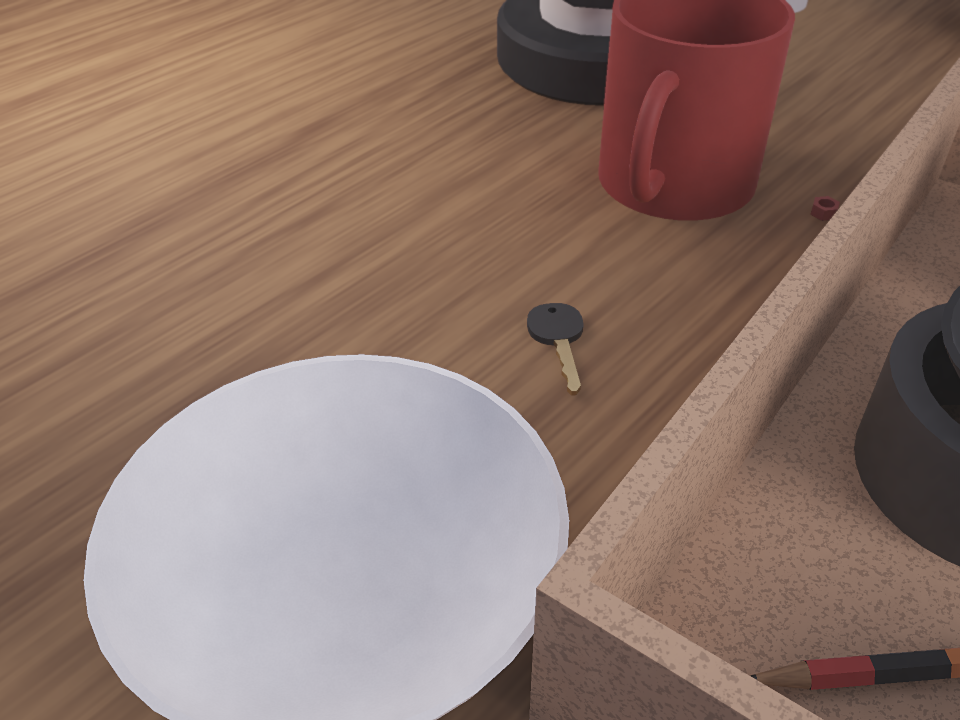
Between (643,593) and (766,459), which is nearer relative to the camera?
(643,593)

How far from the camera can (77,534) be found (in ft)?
1.117

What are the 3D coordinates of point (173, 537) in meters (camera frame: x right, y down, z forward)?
(-0.106, 0.062, 0.315)

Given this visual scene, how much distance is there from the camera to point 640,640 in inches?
8.80

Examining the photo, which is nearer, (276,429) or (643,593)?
(643,593)

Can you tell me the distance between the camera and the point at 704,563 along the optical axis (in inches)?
12.76

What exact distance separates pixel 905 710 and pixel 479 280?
26.0 cm

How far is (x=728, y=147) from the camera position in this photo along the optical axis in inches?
18.00

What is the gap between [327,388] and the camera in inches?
13.74

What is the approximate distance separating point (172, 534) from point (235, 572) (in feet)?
0.085

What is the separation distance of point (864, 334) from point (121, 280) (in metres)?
0.357

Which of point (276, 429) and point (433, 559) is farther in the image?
point (276, 429)

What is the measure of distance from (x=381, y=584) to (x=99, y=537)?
94 mm

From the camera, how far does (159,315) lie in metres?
0.433

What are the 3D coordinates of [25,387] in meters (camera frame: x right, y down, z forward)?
(-0.199, 0.012, 0.398)

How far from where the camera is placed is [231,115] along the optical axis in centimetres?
57.6

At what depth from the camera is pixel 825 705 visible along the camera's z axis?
0.285 meters
